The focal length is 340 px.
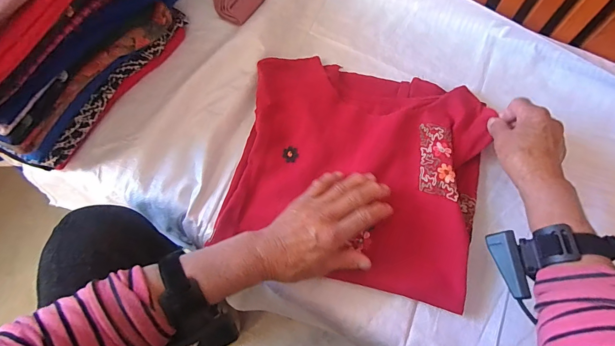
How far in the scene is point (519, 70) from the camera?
517mm

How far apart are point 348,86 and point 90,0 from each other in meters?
0.334

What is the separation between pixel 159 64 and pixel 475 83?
0.472 meters

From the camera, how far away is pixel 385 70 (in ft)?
1.695

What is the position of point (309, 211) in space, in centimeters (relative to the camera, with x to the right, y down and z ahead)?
(0.2, 4.3, 38.1)

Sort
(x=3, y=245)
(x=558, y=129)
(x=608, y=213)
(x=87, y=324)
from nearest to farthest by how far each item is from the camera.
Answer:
1. (x=87, y=324)
2. (x=558, y=129)
3. (x=608, y=213)
4. (x=3, y=245)

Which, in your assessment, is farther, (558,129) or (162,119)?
(162,119)

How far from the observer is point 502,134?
1.321ft

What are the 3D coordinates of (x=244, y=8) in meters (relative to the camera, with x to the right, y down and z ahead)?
(-0.097, -0.254, 0.526)

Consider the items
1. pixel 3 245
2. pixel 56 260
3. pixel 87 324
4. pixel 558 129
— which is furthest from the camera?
pixel 3 245

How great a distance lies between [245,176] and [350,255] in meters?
0.167

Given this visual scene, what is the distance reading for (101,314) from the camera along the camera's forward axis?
29.7 centimetres

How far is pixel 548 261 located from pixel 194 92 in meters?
0.466

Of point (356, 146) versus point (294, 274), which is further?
point (356, 146)

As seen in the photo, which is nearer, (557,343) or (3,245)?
(557,343)

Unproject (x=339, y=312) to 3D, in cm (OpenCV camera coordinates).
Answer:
(3.8, 16.6, 40.6)

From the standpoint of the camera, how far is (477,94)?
0.505 meters

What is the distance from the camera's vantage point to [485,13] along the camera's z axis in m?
0.521

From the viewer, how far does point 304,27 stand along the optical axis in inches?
21.15

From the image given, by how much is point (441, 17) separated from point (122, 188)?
0.544 metres

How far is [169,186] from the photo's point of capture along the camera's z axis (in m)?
0.453

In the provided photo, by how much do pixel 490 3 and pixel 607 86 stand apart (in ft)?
0.675

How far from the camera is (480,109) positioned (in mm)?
473
